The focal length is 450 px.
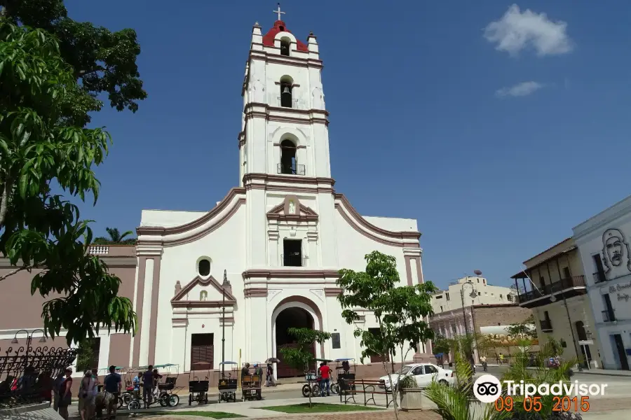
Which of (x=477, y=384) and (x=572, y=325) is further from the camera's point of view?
(x=572, y=325)

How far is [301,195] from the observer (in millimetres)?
28688

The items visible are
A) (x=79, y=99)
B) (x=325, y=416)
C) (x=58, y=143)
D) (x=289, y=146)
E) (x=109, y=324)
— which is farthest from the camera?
(x=289, y=146)

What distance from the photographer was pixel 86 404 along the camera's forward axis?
1162 cm

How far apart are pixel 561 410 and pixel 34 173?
8854 mm

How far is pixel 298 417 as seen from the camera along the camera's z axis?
39.7 feet

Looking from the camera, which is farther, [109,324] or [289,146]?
[289,146]

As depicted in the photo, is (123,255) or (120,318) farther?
(123,255)

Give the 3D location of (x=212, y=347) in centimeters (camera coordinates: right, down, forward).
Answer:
(-562, 748, 2464)

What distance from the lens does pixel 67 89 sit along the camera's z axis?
889 cm

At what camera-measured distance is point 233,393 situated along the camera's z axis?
60.0ft

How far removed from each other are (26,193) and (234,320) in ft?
63.9

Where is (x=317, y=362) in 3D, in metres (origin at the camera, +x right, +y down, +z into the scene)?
(0.14, 8.44, 25.11)

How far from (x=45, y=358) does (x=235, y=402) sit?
10140 mm

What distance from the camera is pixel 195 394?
21.8 metres

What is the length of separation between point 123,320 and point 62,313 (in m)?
1.09

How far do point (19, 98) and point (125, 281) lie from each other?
61.0 feet

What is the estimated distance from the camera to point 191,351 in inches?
951

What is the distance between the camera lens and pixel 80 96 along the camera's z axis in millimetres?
15469

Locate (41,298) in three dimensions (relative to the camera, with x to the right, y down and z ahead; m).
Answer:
(-14.43, 4.67, 23.91)

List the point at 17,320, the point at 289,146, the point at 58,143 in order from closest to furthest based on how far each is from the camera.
1. the point at 58,143
2. the point at 17,320
3. the point at 289,146

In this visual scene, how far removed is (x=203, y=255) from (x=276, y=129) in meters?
9.54

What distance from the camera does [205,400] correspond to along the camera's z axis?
1783 centimetres
